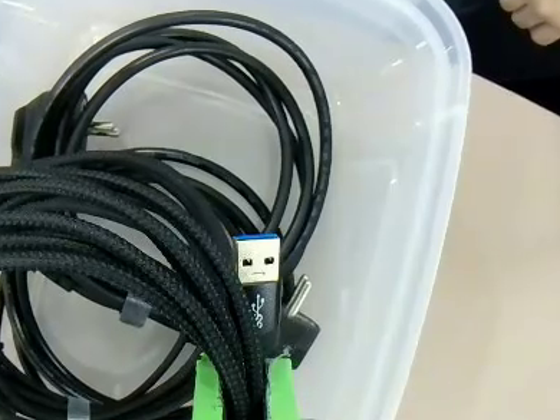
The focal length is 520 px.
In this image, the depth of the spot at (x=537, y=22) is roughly 427 millimeters.
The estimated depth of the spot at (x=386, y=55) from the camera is 233 millimeters.
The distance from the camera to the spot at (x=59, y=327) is 261 millimeters.
